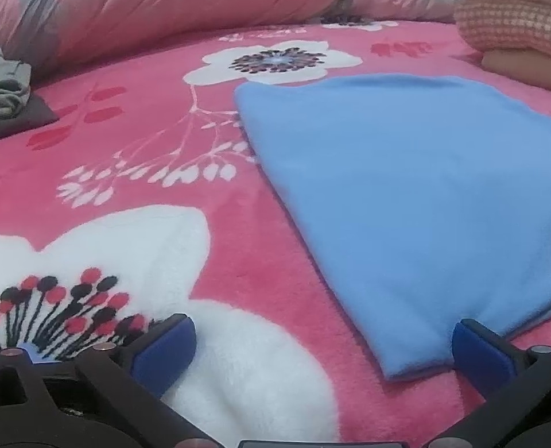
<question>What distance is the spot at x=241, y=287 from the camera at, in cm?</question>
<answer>17.2 cm</answer>
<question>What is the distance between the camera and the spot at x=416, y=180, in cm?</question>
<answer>21.3 cm</answer>
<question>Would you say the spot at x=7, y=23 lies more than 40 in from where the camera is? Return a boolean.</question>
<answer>False</answer>
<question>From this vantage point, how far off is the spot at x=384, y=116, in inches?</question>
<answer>11.4 in</answer>
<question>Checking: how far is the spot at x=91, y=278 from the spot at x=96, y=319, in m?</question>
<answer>0.029 m</answer>
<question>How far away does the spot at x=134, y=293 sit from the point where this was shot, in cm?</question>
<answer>17.2 cm</answer>
